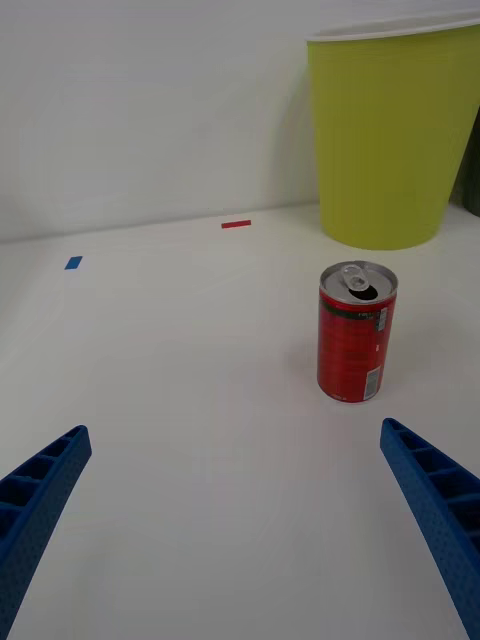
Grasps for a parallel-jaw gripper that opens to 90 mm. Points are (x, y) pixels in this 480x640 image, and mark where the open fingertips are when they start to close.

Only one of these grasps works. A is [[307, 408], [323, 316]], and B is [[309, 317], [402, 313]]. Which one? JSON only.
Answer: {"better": "B", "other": "finger_hits_object"}

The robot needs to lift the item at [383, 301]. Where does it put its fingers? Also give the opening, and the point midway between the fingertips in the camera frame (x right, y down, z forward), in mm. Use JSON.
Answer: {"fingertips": [[304, 310], [409, 318]], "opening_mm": 74, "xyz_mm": [85, -6, 286]}

